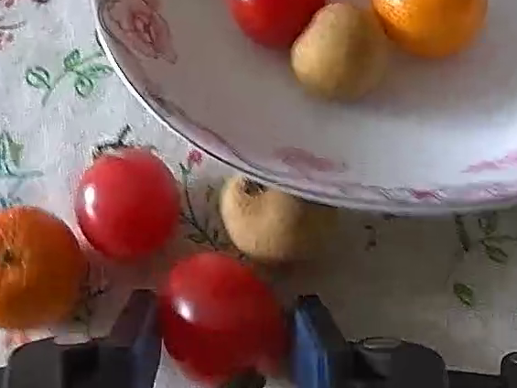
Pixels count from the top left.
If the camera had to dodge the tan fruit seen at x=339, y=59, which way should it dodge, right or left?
Left
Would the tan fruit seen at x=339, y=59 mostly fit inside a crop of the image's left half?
No
